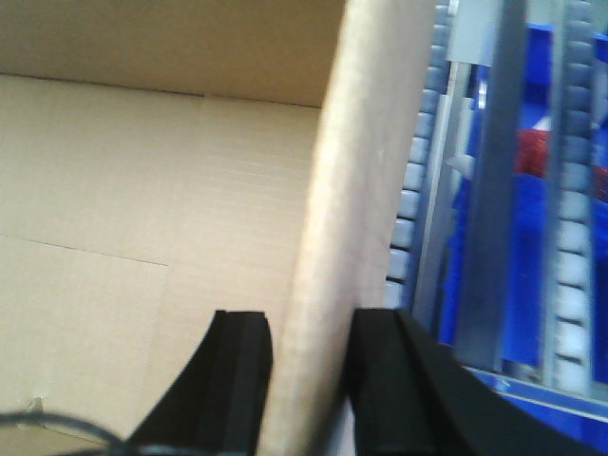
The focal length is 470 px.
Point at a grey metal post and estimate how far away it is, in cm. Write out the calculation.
Position in the image: (494, 190)
Edge pixels: (472, 182), (513, 186)
Span in pixels = sqrt((513 - 472)^2 + (186 - 182)^2) = 41 px
Real span: about 3.6 cm
Distance = focal length * real span / span in pixels = 470 * 3.6 / 41 = 41.3 cm
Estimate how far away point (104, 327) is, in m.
0.331
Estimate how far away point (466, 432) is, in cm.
6.6
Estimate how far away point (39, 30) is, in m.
0.289
